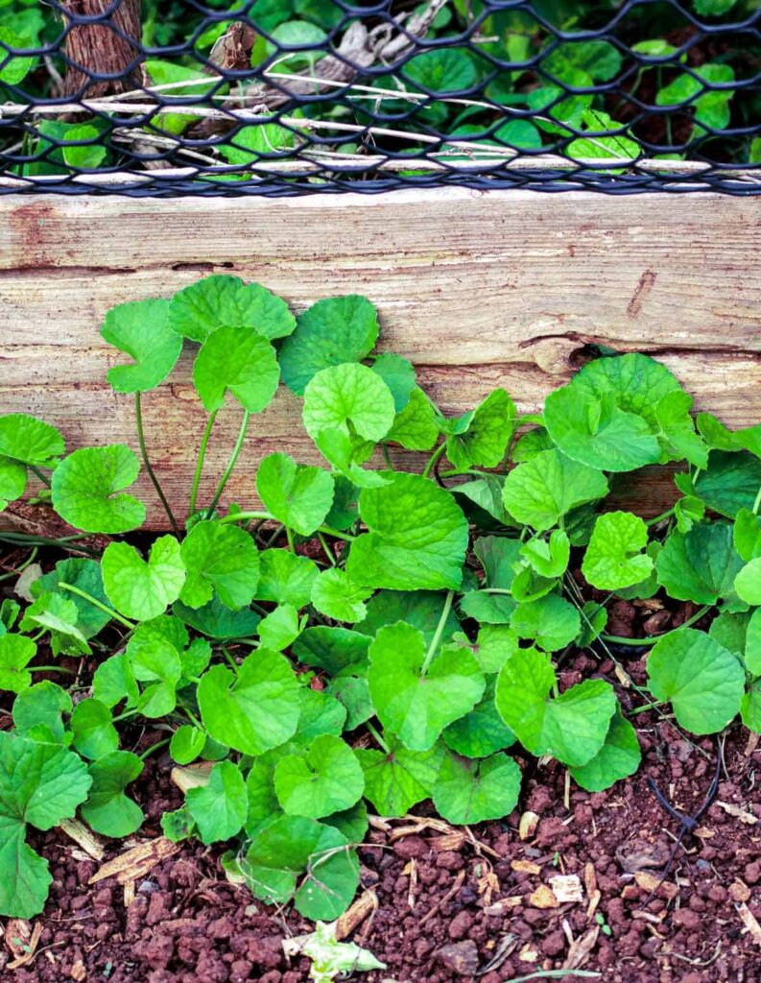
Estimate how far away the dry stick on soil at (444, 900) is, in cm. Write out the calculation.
Endpoints: (465, 872), (421, 925)
Actual size ≈ 2.8 cm
Size in pixels = √((465 − 421)² + (925 − 872)²) = 69 px
Focal length ≈ 2250 px
Distance from the camera = focal length × actual size / size in pixels = 2250 × 2.8 / 69 = 91.3 cm
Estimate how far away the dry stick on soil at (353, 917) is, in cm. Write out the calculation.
Endpoints: (376, 894), (335, 936)
Actual size ≈ 2.4 cm
Size in pixels = √((376 − 335)² + (936 − 894)²) = 59 px
Distance from the camera = focal length × actual size / size in pixels = 2250 × 2.4 / 59 = 91.5 cm
